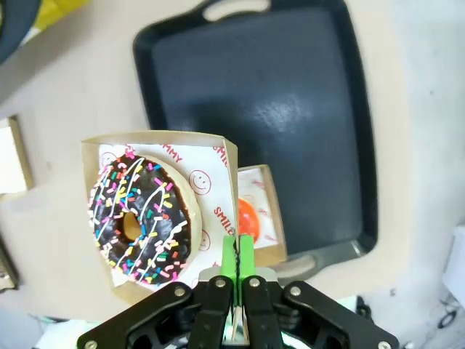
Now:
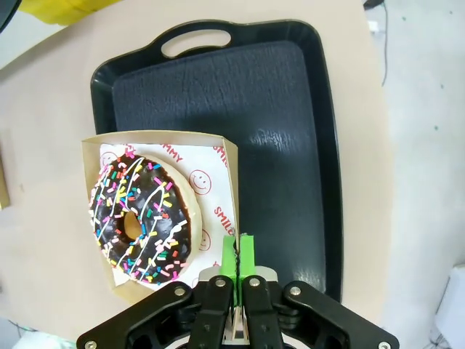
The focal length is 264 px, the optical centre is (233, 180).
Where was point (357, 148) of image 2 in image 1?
[383, 99]
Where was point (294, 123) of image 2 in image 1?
[330, 78]
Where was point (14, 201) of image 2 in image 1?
[40, 182]
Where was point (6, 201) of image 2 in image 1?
[30, 183]
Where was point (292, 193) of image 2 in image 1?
[332, 141]
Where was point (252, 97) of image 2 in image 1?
[292, 55]
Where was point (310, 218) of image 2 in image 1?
[349, 163]
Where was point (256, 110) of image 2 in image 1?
[296, 67]
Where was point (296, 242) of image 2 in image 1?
[337, 186]
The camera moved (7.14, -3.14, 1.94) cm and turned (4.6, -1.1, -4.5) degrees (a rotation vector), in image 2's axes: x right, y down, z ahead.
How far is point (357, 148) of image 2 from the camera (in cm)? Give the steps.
Match in image 1: (383, 99)
Lens distortion: too large to triangulate
Depth by eye ≈ 30.4 cm
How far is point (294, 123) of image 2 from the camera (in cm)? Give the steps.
Match in image 1: (330, 78)
Lens distortion: too large to triangulate
Depth by eye ≈ 30.1 cm
